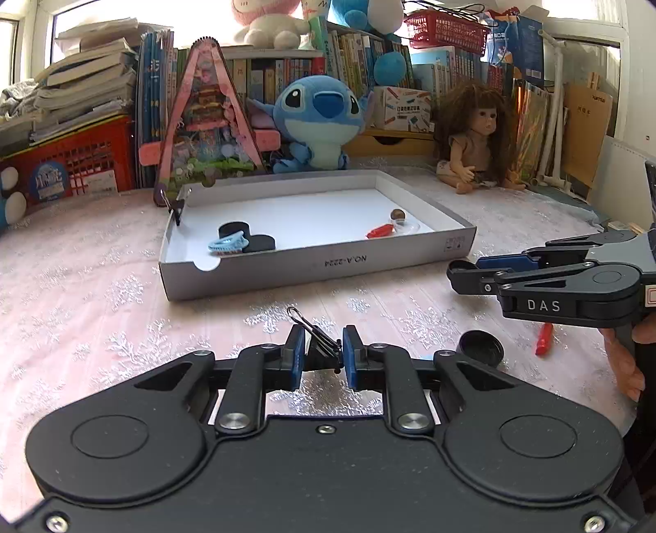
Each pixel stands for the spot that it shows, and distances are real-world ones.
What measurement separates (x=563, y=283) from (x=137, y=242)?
1.277 feet

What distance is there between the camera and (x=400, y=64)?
1.773 ft

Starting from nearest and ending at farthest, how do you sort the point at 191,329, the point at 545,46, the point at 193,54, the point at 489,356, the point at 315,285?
the point at 489,356
the point at 191,329
the point at 315,285
the point at 193,54
the point at 545,46

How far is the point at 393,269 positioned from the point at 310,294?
0.087 m

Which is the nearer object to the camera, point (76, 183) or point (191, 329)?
point (191, 329)

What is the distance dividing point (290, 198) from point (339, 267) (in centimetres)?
20.7

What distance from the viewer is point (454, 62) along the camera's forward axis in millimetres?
579

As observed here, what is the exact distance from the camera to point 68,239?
0.996 ft

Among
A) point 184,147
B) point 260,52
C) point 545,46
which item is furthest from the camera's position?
point 545,46

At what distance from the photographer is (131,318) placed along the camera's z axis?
0.657ft

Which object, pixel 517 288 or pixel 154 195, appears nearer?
pixel 517 288

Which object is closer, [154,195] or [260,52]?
[154,195]

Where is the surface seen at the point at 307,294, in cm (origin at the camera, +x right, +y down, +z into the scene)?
(-1.5, 2.9, 24.3)

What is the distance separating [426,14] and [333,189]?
21.23 inches

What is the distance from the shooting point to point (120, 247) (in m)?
0.291

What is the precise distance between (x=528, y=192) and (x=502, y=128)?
164 mm

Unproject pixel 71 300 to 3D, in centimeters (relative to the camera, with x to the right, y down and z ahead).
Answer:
(-23.3, 3.8, 20.6)

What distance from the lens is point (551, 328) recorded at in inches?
7.97

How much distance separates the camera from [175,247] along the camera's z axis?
26.5 centimetres

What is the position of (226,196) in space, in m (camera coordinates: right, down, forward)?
(-0.141, -0.088, 0.414)

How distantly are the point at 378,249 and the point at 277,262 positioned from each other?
0.087 meters

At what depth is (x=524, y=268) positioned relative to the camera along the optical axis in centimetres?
20.6

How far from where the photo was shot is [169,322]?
20.3 cm
